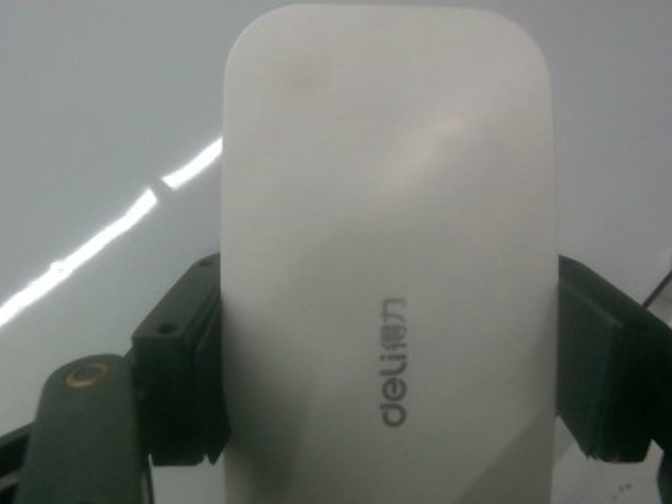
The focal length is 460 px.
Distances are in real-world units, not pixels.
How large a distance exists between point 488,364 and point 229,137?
0.061 metres

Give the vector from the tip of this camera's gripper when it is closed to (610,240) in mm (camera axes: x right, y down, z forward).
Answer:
(114, -13, 92)

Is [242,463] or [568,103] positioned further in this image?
[568,103]

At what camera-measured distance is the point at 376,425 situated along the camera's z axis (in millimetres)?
81

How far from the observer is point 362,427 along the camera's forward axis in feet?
0.266

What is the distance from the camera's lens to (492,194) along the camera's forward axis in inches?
3.20

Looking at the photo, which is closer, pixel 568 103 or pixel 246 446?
pixel 246 446

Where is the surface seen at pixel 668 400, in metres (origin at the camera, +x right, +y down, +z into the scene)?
(0.045, 0.020, 0.061)

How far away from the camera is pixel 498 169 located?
0.267ft

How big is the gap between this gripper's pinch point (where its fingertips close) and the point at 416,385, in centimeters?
3.7

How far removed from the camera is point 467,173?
8.1 cm

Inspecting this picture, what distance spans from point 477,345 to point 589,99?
0.184 metres

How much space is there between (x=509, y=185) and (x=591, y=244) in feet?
0.483

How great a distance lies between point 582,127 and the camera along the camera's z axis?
0.208 m

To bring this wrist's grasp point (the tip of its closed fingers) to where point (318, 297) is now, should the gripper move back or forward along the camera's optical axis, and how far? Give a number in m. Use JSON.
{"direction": "back", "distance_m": 0.033}

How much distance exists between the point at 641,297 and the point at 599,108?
9.0 centimetres

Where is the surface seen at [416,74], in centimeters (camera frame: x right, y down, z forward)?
(1.4, -3.1, 8.1)

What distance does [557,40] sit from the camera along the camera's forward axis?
0.694 feet

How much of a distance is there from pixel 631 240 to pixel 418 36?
18.0cm

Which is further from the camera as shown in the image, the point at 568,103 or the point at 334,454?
the point at 568,103

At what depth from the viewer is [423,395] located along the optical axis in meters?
0.080

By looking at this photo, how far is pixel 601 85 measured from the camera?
21.4 cm

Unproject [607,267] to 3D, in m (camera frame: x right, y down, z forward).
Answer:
(0.123, 0.007, 0.204)

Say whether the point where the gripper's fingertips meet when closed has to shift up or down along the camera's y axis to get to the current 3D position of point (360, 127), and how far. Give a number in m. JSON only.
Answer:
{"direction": "up", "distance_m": 0.030}
